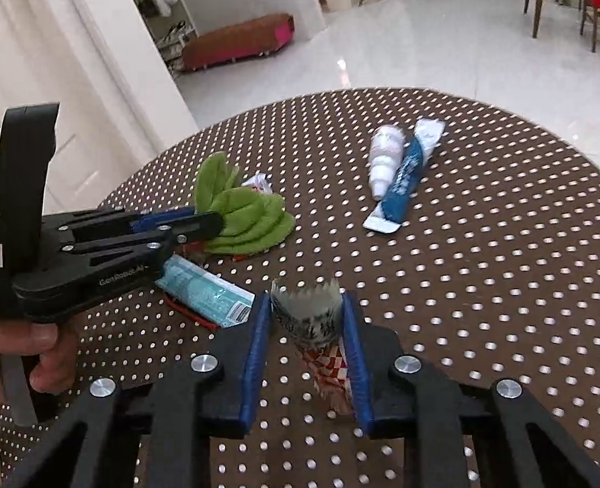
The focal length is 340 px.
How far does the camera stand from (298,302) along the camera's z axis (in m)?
0.112

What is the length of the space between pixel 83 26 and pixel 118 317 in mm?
1685

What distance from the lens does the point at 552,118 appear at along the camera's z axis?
4.057 ft

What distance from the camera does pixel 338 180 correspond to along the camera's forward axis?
27.1 centimetres

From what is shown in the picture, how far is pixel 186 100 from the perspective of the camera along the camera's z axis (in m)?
2.782

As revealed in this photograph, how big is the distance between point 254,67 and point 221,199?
3001mm

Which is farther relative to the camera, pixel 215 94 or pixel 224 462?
pixel 215 94

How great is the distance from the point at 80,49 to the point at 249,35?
1.959 meters

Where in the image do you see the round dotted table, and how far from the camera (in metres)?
[524, 316], 0.157 metres

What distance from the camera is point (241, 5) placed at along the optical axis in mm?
2814

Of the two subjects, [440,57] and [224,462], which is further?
[440,57]

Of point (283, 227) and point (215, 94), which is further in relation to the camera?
point (215, 94)

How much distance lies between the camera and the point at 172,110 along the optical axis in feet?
5.559

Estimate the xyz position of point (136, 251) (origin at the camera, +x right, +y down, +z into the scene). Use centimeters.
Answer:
(-7.6, 0.4, 14.6)

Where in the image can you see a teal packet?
[206,289]

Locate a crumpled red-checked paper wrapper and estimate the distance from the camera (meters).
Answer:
(313, 322), 0.113 meters

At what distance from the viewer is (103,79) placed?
1.345 meters

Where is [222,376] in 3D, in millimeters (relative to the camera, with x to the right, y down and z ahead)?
(-20, 34, 80)

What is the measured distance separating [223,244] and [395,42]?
8.926ft

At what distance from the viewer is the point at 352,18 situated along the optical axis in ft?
10.123
